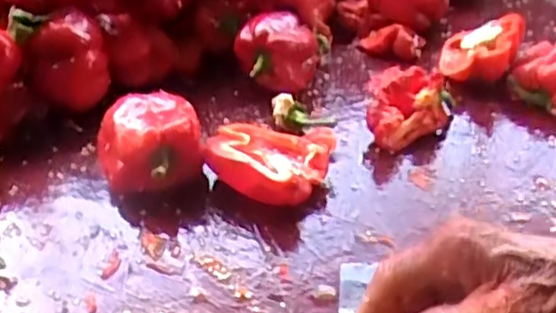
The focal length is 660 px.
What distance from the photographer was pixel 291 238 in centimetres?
62.2

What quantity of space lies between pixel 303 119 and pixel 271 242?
0.17 metres

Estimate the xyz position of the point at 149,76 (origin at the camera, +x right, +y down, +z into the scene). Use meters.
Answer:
(-0.162, -0.101, 0.837)

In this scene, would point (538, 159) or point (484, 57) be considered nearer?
point (538, 159)

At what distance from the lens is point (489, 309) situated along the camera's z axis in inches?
12.46

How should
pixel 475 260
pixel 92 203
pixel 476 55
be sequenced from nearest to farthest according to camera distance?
pixel 475 260 < pixel 92 203 < pixel 476 55

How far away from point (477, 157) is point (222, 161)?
262 millimetres

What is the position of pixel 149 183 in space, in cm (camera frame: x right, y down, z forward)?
(-12.4, 2.6, 64.2)

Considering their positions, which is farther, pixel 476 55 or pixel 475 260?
pixel 476 55

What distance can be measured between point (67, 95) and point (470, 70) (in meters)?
0.47

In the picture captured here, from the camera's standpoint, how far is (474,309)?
0.32 m

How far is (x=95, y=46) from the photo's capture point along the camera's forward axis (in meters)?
0.76

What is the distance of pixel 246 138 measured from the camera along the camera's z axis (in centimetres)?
67.9

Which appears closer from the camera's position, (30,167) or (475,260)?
(475,260)

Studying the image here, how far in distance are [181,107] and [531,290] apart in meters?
0.43

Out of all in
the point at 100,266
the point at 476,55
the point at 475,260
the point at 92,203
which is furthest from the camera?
the point at 476,55

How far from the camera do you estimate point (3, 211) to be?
667 millimetres

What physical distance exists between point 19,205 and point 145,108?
162mm

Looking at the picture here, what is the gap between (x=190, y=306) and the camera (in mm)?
565

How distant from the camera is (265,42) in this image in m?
0.77

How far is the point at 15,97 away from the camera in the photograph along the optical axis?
74.7 cm

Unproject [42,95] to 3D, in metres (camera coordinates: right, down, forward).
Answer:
(-0.270, -0.070, 0.758)

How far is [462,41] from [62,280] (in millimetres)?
515
